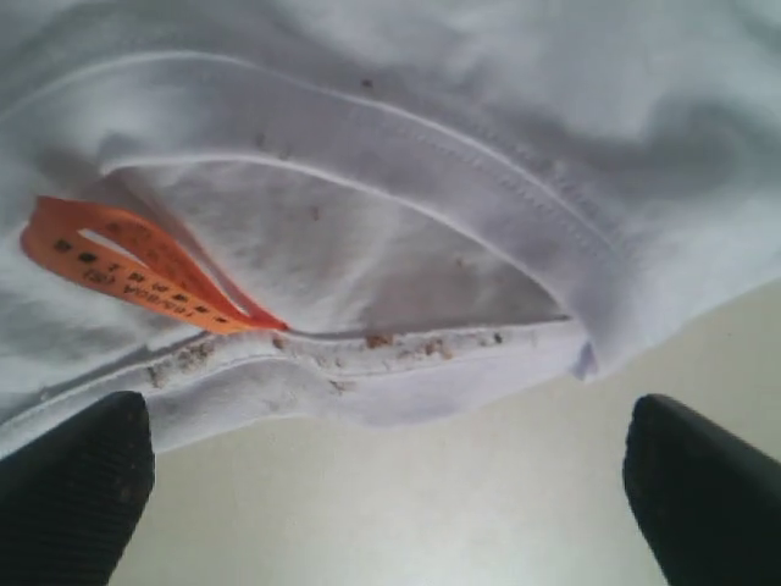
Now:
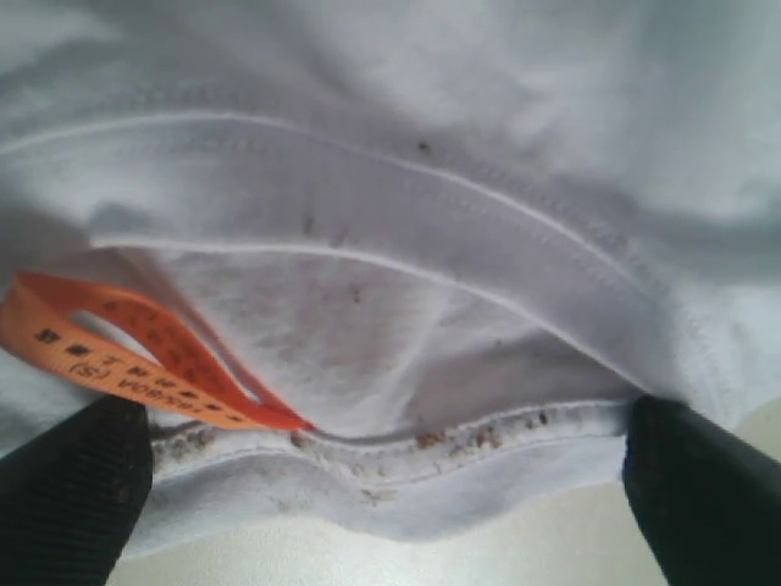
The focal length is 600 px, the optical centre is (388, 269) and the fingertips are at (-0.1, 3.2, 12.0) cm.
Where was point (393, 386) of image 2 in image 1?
[346, 291]
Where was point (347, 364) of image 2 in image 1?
[307, 270]
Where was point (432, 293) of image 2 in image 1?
[381, 213]
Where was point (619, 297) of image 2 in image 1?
[548, 216]
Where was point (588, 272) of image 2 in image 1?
[518, 192]
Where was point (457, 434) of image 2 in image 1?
[405, 340]
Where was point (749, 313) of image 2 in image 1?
[669, 228]
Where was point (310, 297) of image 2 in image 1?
[277, 215]
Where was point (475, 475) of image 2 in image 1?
[429, 378]
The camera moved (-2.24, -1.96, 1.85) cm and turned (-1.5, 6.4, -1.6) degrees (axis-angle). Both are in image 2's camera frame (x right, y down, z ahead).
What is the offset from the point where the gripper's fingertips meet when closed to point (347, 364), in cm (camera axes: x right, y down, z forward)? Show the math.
Same point in image 1: (307, 270)
Lens distortion: small
Corrected for the turn = (307, 270) rotated by (1.5, -6.4, 1.6) degrees = (238, 251)
Parallax in y = 251 - 364 = -113 px
Pixels from centre = 251 - 269 = -18 px
Depth = (focal length · move down - pixels from centre · move ahead) / parallax = (600 · (-1.96) - (-18) · 1.85) / (-113) = (-1176 - (-33.3)) / (-113) = -1142.7 / (-113) = 10.1 cm
Right of the camera = (x - centre x) · depth / focal length = (347 - 388) · 10.1 / 600 = -0.7 cm
Down from the camera = (y - centre y) · depth / focal length = (364 - 269) · 10.1 / 600 = 1.6 cm
From the fingertips = (right, down, depth) - fingertips = (-0.7, 1.6, 10.1) - (-0.1, 3.2, 12.0) = (-0.6, -1.6, -1.9) cm
Between the fingers? no
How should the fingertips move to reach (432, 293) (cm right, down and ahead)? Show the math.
Same point in image 1: (381, 213)
Lens distortion: small
Corrected for the turn = (381, 213) rotated by (1.5, -6.4, 1.6) degrees = (315, 196)
Parallax in x = 315 - 432 = -117 px
Pixels from centre = 315 - 388 = -73 px
Depth = (focal length · move right - pixels from centre · move ahead) / parallax = (600 · (-2.24) - (-73) · 1.85) / (-117) = (-1344 - (-135.05)) / (-117) = -1208.95 / (-117) = 10.3 cm
Right of the camera = (x - centre x) · depth / focal length = (432 - 388) · 10.3 / 600 = 0.8 cm
Down from the camera = (y - centre y) · depth / focal length = (293 - 269) · 10.3 / 600 = 0.4 cm
From the fingertips = (right, down, depth) - fingertips = (0.8, 0.4, 10.3) - (-0.1, 3.2, 12.0) = (0.9, -2.8, -1.7) cm
Between the fingers? no
